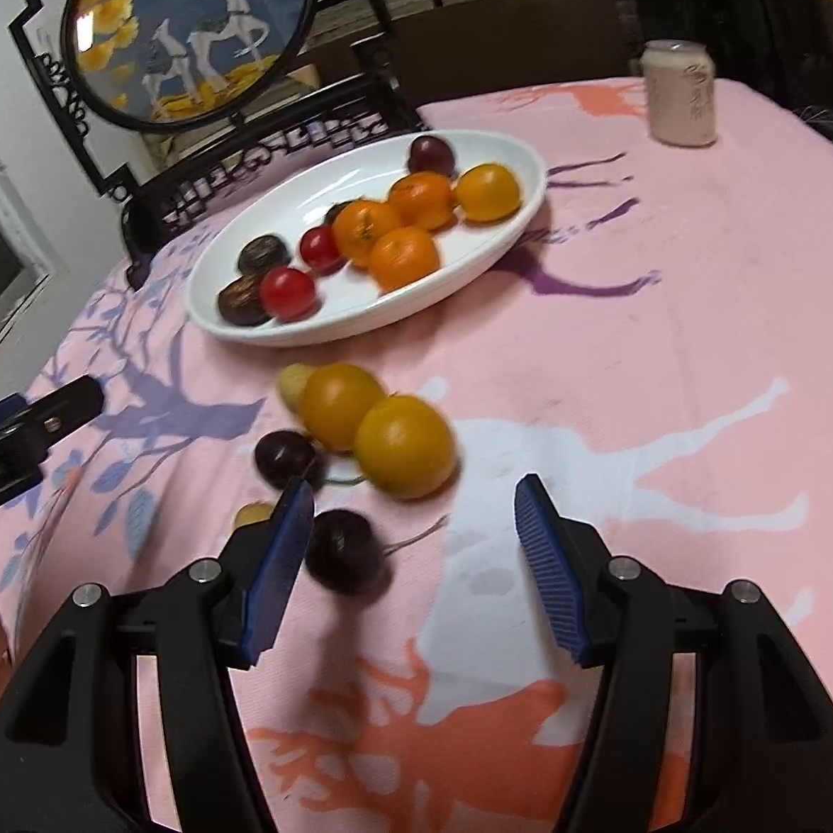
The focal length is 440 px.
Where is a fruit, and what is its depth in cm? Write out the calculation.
Position in the image: (342, 393)
Edges: (315, 438), (358, 367)
Apparent size = sqrt((358 - 315)**2 + (438 - 367)**2) = 83 px
Physical size ~ 3.3 cm
Distance = focal length * physical size / apparent size = 440 * 3.3 / 83 = 17.5 cm
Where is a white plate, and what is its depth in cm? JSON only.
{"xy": [361, 316], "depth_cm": 19.0}
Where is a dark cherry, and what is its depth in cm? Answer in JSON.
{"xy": [346, 556], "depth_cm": 12.9}
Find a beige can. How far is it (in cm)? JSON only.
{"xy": [677, 69], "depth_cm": 23.4}
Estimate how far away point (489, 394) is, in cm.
18.2
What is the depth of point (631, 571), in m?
0.073
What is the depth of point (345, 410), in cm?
16.5
